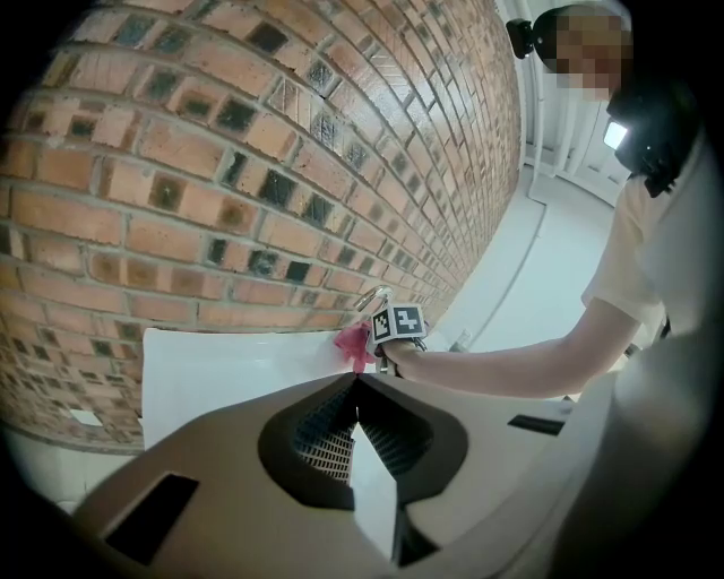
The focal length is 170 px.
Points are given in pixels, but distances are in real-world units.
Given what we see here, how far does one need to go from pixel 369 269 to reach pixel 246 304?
0.311m

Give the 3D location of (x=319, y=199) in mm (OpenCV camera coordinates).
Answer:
(-67, -148, 272)

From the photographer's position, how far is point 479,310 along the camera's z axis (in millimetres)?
1386

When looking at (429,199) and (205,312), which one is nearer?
(205,312)

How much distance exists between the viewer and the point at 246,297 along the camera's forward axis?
0.285m

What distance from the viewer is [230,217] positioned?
7.94 inches

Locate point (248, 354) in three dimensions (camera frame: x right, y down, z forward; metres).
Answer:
(-0.232, 0.147, 0.309)

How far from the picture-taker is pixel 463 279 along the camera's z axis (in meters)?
1.366

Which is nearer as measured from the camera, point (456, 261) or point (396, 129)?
point (396, 129)

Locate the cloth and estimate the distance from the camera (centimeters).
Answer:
(350,344), 46.9 centimeters

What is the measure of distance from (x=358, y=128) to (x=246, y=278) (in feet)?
1.067

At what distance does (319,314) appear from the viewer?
1.451ft

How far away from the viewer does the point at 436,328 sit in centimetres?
159.8

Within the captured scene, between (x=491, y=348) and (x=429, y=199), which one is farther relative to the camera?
(x=491, y=348)

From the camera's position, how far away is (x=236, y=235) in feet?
0.727

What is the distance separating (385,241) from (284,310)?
30.3 centimetres

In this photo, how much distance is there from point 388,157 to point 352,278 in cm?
29.5

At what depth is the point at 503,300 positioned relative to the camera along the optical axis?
49.69 inches
